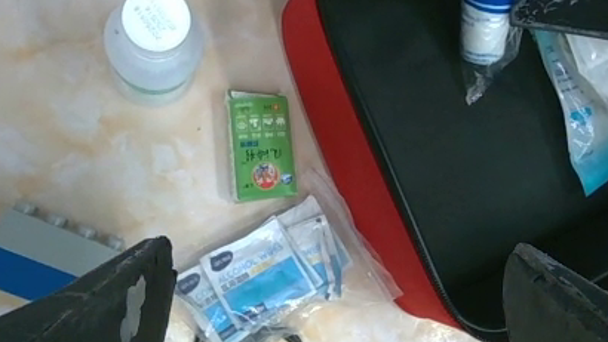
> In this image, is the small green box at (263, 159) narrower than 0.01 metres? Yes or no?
No.
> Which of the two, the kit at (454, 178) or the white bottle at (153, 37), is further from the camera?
kit
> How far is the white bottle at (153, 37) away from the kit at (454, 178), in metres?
0.213
